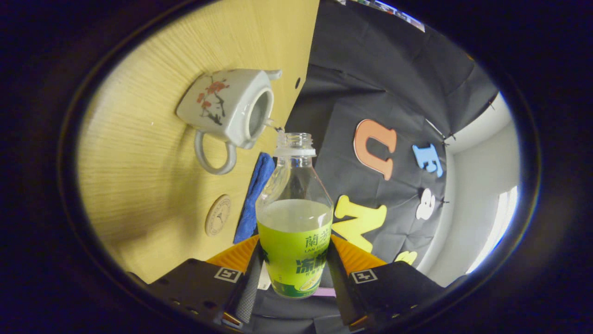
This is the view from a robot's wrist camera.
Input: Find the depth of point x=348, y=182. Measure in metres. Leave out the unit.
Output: 0.673
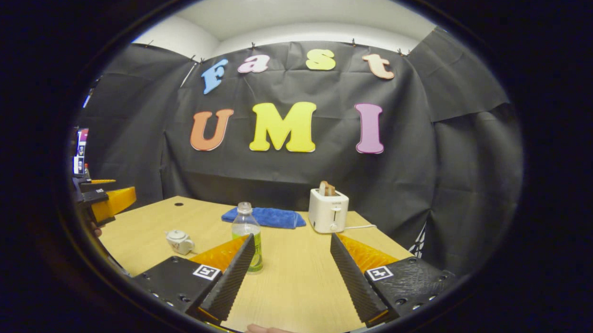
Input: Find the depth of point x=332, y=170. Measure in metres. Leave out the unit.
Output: 0.739
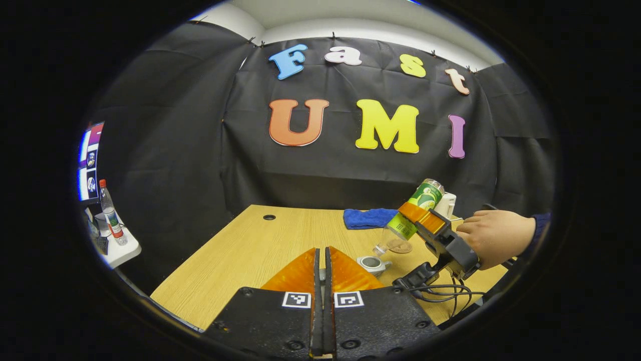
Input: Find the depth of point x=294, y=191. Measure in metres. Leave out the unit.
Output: 0.785
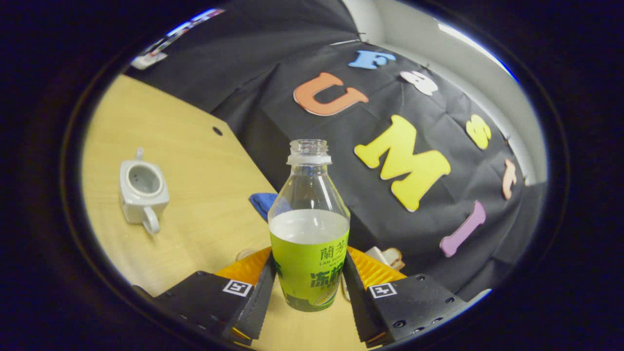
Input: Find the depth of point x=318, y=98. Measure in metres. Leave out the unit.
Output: 0.687
